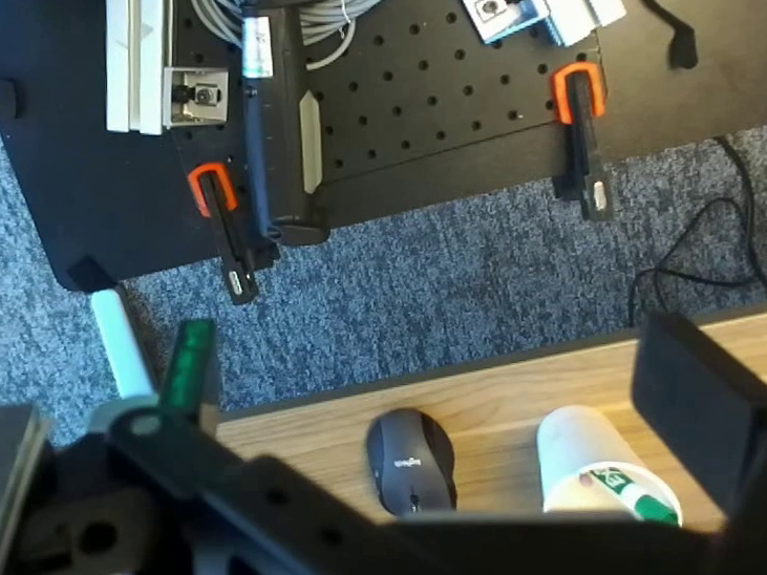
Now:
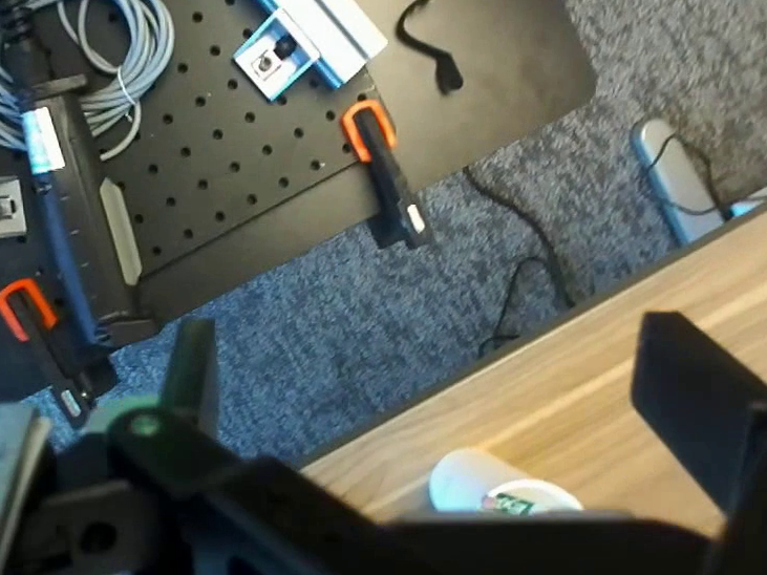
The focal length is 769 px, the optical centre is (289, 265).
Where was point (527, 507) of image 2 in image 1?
[623, 481]
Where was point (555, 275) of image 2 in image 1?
[746, 223]
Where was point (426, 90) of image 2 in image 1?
[654, 61]
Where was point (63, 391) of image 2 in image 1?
[230, 271]
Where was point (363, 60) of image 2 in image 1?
[593, 25]
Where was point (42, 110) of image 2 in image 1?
[263, 19]
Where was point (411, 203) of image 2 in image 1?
[599, 179]
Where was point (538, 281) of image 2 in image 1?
[724, 225]
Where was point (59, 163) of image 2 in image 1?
[268, 72]
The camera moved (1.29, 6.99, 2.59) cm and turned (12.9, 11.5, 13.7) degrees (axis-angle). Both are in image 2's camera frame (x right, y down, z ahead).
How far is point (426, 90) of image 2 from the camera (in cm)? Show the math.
In image 1: (654, 61)
Lens distortion: small
Corrected for the turn = (654, 61) rotated by (-12.9, -11.5, -13.7) degrees = (437, 190)
Parallax in y = 190 - 90 = 100 px
Pixels from centre = 190 - 265 = -75 px
Depth = (focal length * move down - pixels from centre * move ahead) / parallax = (769 * 6.99 - (-75) * 2.59) / 100 = (5375.31 - (-194.25)) / 100 = 5569.56 / 100 = 55.7 cm
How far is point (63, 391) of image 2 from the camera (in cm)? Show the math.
In image 1: (230, 271)
Lens distortion: small
Corrected for the turn = (230, 271) rotated by (-12.9, -11.5, -13.7) degrees = (92, 484)
Parallax in y = 484 - 391 = 93 px
Pixels from centre = 484 - 265 = 219 px
Depth = (focal length * move down - pixels from centre * move ahead) / parallax = (769 * 6.99 - 219 * 2.59) / 93 = (5375.31 - 567.21) / 93 = 4808.1 / 93 = 51.7 cm
